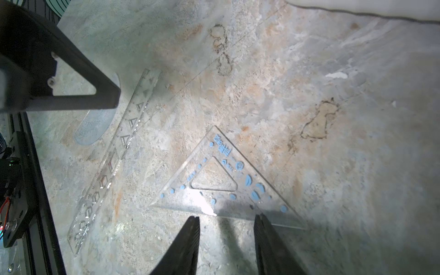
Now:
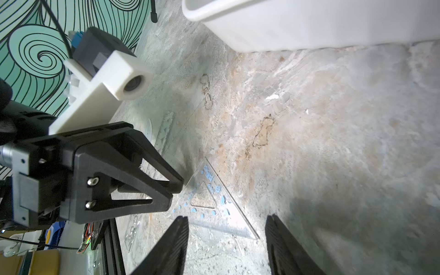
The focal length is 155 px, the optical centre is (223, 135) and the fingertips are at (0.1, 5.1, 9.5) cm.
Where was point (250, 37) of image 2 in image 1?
out of view
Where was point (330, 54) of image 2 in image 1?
[436, 33]
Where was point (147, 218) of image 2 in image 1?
[111, 213]
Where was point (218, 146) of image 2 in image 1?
[241, 128]
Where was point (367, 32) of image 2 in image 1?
out of view
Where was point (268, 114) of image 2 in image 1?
[330, 97]
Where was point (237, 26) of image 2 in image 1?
out of view
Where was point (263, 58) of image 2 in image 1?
[323, 20]
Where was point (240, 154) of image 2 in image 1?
[279, 145]
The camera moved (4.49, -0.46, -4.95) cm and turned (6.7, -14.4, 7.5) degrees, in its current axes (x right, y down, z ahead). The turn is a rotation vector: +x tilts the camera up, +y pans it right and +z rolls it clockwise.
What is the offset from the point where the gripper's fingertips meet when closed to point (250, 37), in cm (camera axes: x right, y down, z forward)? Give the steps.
Same point in image 1: out of view, so can't triangulate
Depth ≈ 12.6 cm
Right of the camera ≈ 2.2 cm
Down from the camera ≈ -7.5 cm
Offset = (right, down, depth) - fingertips = (2.2, -7.5, 12.6) - (0.1, 5.1, 9.5) = (2.1, -12.6, 3.1) cm
If I closed now, would that point be between the fingertips? no
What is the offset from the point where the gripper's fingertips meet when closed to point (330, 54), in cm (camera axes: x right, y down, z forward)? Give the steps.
Same point in image 1: (436, 33)
Lens distortion: small
With the camera's turn undone = (436, 33) rotated by (-6.7, 14.4, -7.5) degrees = (546, -26)
Shift in x = 546 - 330 = 216 px
Pixels from centre = 546 - 223 = 323 px
Depth = (focal length * move right - pixels from centre * move ahead) / shift = (155 * 4.49 - 323 * (-4.95)) / 216 = (695.95 - (-1598.85)) / 216 = 2294.8 / 216 = 10.6 cm
Right of the camera ≈ 7.3 cm
Down from the camera ≈ -5.2 cm
Offset = (right, down, depth) - fingertips = (7.3, -5.2, 10.6) - (0.1, 5.1, 9.5) = (7.2, -10.3, 1.1) cm
If I closed now, would that point be between the fingertips? no
